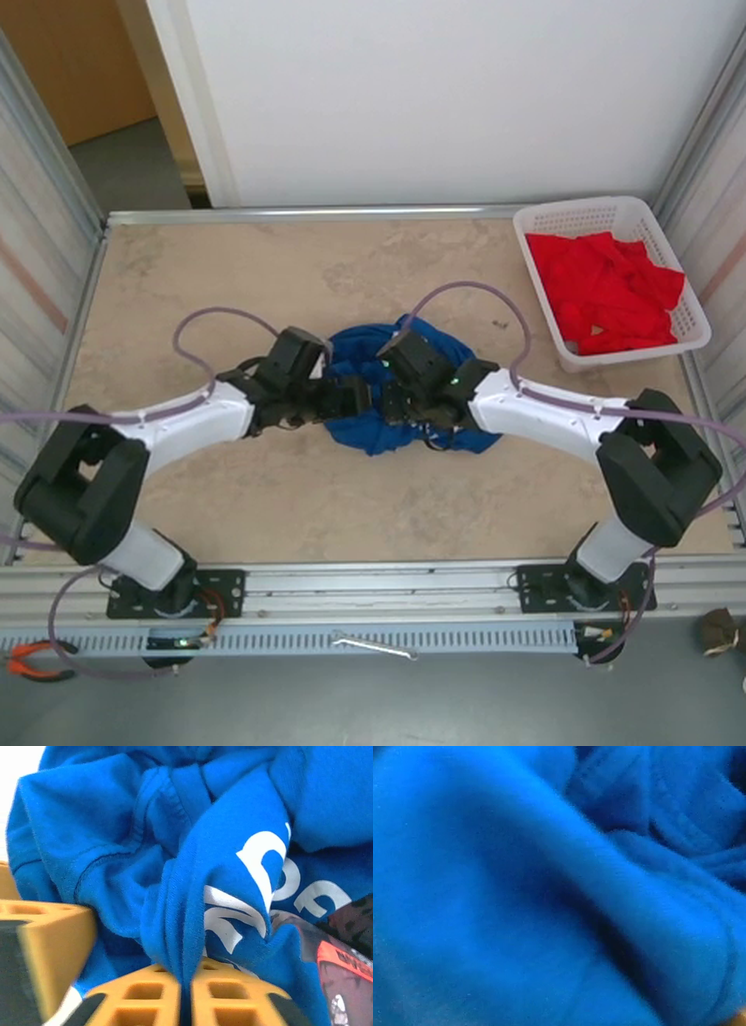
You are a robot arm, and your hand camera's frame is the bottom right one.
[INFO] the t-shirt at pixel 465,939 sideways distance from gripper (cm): left by 1.3
